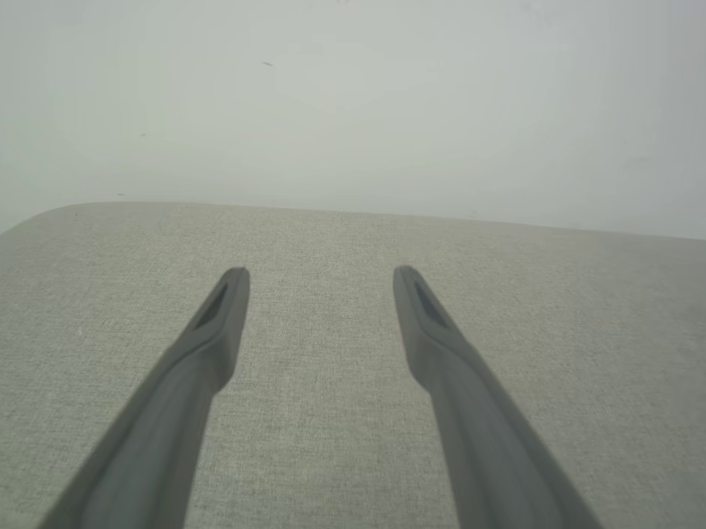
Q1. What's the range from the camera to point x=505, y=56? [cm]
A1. around 54.3 centimeters

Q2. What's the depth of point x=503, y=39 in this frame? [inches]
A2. around 20.9 inches

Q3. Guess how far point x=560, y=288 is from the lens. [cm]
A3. around 36.0 centimeters

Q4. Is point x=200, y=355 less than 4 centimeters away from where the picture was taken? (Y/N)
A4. N

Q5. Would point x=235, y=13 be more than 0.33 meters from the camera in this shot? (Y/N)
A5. Y

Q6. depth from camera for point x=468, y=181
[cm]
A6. around 65.0 centimeters

